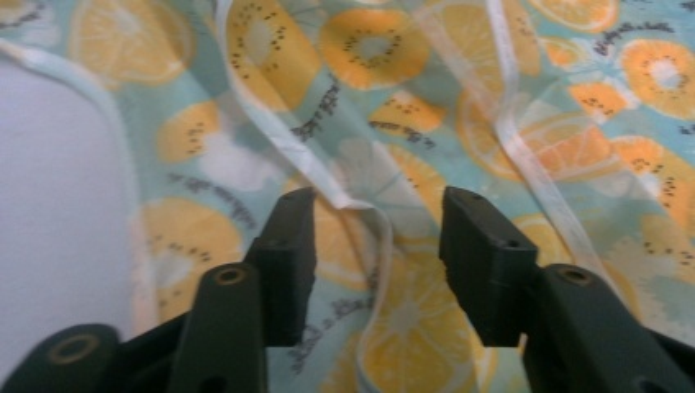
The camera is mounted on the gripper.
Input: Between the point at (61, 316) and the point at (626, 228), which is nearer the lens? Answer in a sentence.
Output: Of the point at (626, 228) and the point at (61, 316), nearest the camera position is the point at (61, 316).
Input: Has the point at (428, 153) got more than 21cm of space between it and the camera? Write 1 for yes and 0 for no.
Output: 0
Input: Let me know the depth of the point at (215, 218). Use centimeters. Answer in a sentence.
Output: The distance between the lens and the point at (215, 218) is 11.8cm.
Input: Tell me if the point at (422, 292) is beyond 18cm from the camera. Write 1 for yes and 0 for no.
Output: 0
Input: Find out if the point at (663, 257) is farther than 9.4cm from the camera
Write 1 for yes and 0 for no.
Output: 1
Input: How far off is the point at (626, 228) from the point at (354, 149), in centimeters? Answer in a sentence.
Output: A string stretched from the point at (354, 149) to the point at (626, 228) would measure 10.7cm.
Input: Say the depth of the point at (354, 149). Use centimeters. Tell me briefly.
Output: The depth of the point at (354, 149) is 13.2cm.
